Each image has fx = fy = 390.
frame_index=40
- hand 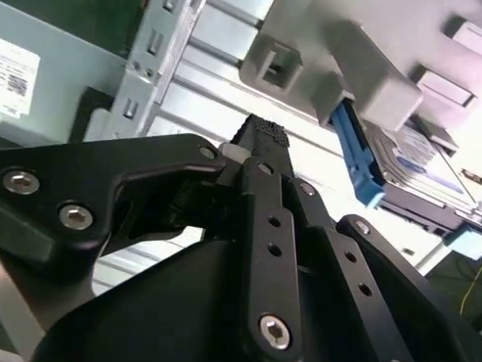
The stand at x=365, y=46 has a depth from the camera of 27 cm.
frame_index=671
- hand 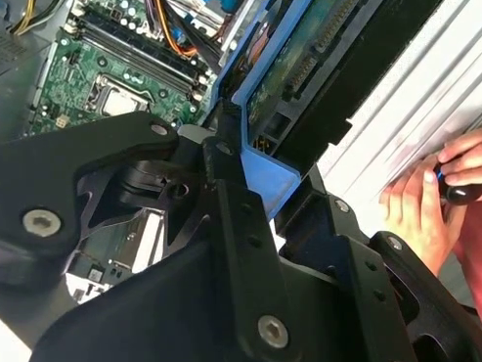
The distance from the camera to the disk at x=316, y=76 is 12 cm.
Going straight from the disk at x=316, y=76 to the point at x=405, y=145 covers 43 cm.
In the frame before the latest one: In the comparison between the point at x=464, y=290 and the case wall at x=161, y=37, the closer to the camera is the case wall at x=161, y=37.
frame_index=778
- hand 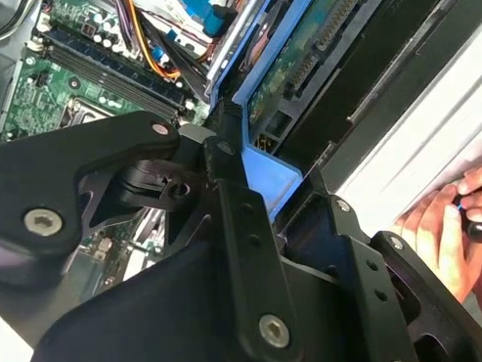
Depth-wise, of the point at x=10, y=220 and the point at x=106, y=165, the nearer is the point at x=10, y=220.
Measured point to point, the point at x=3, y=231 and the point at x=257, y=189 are 8 cm apart.
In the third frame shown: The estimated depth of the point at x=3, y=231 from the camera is 6 cm.
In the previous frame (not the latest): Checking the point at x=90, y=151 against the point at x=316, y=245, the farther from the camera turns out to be the point at x=316, y=245.
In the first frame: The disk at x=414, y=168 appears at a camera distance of 27 cm.
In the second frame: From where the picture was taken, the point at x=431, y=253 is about 52 cm away.
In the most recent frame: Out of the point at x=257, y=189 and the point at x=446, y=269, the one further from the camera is the point at x=446, y=269.
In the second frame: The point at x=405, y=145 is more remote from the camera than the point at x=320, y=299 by 41 cm.
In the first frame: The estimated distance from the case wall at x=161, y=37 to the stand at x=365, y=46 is 16 cm.
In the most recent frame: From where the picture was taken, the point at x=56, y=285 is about 7 cm away.
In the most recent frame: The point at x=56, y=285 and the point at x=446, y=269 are 47 cm apart.
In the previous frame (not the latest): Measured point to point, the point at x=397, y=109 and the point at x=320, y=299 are 44 cm apart.
